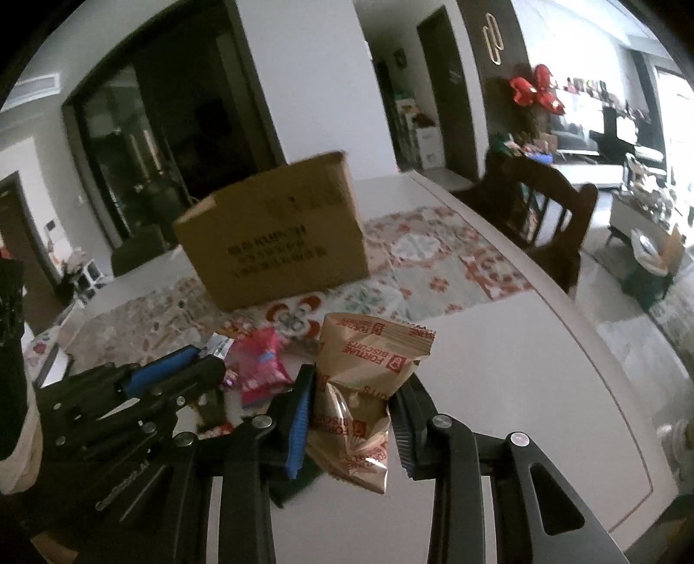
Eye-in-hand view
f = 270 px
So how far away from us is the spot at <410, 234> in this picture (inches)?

About 16.1 in.

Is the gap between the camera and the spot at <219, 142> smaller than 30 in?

no

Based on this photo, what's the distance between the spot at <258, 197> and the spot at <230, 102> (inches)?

Looks like 61.3 in.

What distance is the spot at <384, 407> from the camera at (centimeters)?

Somewhere near 9.8 cm.

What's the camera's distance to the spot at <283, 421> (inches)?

Estimated at 3.1 in.

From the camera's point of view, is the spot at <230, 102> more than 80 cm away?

yes

